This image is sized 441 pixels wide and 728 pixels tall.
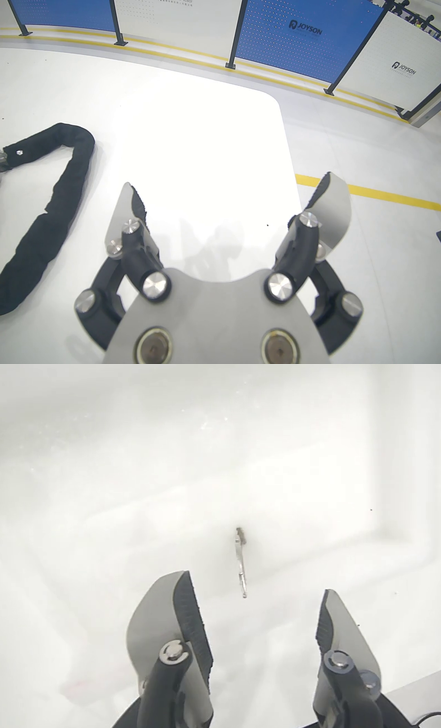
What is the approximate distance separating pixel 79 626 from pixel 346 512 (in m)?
0.208

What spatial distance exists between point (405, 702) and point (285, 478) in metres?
2.108

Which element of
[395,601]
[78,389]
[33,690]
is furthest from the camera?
[395,601]

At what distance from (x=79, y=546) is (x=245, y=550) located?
10.5cm

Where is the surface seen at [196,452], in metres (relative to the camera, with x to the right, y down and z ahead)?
(-0.013, -0.054, 0.169)

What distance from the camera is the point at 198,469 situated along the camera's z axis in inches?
6.79

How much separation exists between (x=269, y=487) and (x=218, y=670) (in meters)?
0.155

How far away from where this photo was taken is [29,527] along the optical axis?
0.540 ft

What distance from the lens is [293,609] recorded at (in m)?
0.215

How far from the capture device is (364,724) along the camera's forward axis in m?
0.059

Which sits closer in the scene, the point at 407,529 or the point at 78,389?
the point at 78,389

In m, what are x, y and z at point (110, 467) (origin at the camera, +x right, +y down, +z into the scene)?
(-0.059, -0.042, 0.163)

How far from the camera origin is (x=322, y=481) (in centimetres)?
18.8

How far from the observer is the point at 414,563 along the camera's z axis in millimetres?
223

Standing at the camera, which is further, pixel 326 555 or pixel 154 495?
pixel 326 555

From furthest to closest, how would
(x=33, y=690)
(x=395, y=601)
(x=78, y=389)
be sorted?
(x=395, y=601) → (x=33, y=690) → (x=78, y=389)

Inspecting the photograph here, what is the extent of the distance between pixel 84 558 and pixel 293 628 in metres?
0.166

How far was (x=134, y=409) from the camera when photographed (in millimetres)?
158

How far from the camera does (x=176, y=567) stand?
0.615ft

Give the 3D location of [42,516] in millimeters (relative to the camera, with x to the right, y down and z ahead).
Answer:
(-99, -16, 164)

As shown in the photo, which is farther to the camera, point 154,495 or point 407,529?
point 407,529

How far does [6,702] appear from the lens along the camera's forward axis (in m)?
0.195

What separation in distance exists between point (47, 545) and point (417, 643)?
353mm
